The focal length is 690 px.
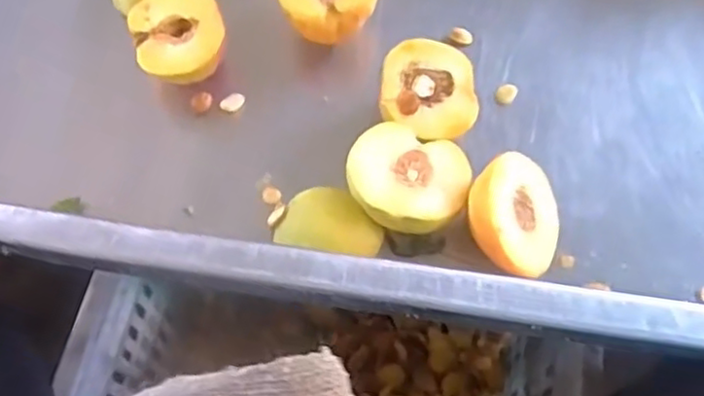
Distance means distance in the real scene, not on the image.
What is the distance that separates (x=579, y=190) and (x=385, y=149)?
0.123 meters

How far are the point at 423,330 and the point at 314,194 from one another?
39.3 cm

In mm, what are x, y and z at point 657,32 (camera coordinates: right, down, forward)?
(204, -110, 459)

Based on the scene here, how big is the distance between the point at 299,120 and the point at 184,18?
9.1 centimetres

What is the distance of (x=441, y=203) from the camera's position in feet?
1.166

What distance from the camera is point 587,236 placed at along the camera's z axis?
0.388m

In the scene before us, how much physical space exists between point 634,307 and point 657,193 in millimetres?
113

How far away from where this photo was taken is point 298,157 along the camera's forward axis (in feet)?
1.362

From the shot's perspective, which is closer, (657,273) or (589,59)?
(657,273)

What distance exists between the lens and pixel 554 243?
14.69 inches

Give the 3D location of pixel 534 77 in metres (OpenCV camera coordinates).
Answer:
(0.117, -0.077, 0.442)

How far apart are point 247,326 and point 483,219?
41.9 centimetres

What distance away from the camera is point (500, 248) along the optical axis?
1.129 feet

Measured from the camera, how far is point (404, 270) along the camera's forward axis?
0.326 metres

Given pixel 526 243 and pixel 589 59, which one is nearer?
pixel 526 243

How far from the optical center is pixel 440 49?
39.9 cm

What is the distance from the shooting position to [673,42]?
45.5cm

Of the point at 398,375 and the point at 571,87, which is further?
the point at 398,375

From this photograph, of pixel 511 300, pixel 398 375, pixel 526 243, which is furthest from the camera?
pixel 398 375

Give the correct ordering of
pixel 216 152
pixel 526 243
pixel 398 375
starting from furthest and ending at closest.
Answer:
pixel 398 375, pixel 216 152, pixel 526 243

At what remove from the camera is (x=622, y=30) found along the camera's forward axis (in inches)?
18.25

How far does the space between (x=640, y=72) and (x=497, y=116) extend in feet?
0.341

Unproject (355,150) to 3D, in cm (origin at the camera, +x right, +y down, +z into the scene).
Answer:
(0.2, -2.5, 36.5)
